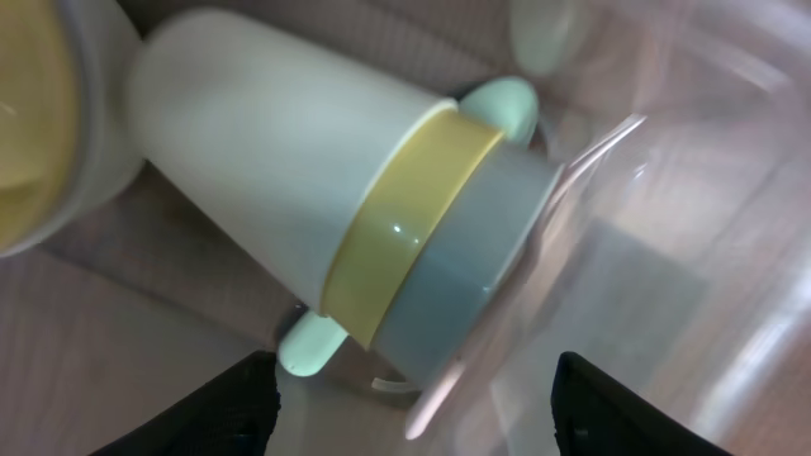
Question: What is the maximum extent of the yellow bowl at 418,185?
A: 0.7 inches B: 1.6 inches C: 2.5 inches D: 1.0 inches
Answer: C: 2.5 inches

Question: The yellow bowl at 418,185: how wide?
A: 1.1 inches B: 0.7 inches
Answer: B: 0.7 inches

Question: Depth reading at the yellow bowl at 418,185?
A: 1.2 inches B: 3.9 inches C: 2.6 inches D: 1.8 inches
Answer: B: 3.9 inches

